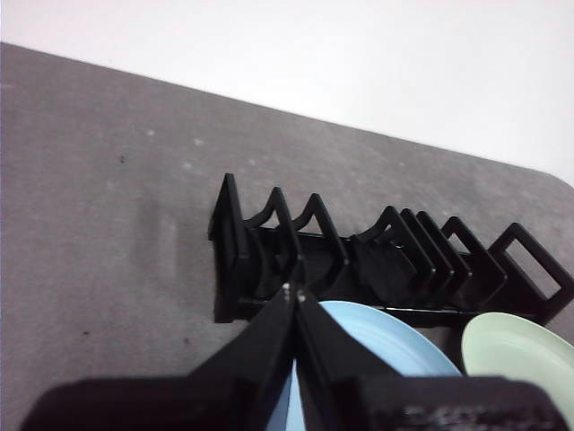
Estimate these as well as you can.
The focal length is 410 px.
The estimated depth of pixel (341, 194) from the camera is 0.60 m.
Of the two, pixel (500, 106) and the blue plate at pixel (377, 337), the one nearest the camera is the blue plate at pixel (377, 337).
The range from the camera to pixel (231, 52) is 0.70 m.
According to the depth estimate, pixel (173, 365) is 0.30 m from the camera.
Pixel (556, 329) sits 0.51 m from the camera.
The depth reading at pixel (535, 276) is 0.60 m.
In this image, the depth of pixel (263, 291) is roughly 0.35 m.
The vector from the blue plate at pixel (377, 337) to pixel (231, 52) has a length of 0.54 m.
